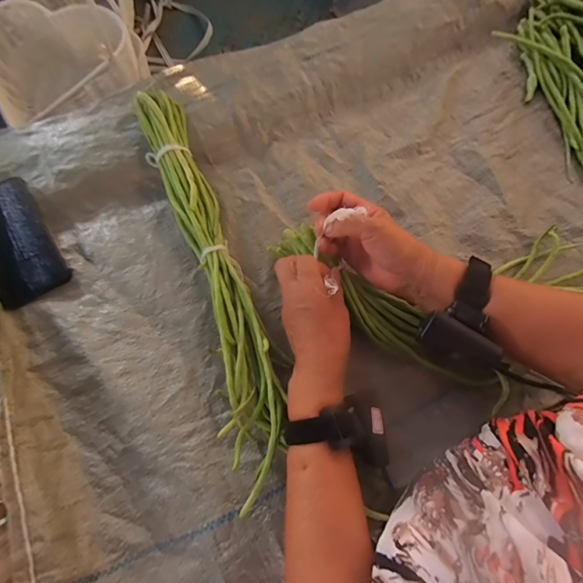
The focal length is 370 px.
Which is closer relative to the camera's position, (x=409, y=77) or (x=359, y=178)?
(x=359, y=178)

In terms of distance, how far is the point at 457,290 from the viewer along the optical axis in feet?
1.153

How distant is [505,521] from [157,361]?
1.143ft

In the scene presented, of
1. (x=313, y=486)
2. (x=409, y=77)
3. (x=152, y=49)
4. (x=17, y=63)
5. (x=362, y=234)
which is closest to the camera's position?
(x=313, y=486)

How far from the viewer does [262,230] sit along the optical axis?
490 mm

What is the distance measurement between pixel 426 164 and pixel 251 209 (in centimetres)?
25.3

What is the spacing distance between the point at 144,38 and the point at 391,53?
2.549 ft

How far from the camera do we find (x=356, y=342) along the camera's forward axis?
405mm

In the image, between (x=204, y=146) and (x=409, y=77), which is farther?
(x=409, y=77)

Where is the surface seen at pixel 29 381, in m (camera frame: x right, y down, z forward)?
(-0.286, 0.098, 0.407)

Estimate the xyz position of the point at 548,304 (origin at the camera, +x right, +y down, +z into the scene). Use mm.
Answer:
(222, 11, 322)

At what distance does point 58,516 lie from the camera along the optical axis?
13.47 inches

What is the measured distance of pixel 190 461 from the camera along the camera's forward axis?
372 millimetres

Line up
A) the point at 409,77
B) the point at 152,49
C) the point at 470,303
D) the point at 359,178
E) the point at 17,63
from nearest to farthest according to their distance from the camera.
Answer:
the point at 470,303
the point at 359,178
the point at 409,77
the point at 17,63
the point at 152,49

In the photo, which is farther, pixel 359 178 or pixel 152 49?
pixel 152 49

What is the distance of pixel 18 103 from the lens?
30.39 inches

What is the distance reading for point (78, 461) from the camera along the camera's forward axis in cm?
38.3

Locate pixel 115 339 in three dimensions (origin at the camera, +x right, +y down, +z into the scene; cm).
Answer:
(-20.3, 5.5, 42.9)

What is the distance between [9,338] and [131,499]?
22.5 cm

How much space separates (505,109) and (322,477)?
1.846 feet

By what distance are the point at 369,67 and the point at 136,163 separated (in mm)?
383

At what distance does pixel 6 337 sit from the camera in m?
0.417

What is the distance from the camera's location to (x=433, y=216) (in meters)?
0.481
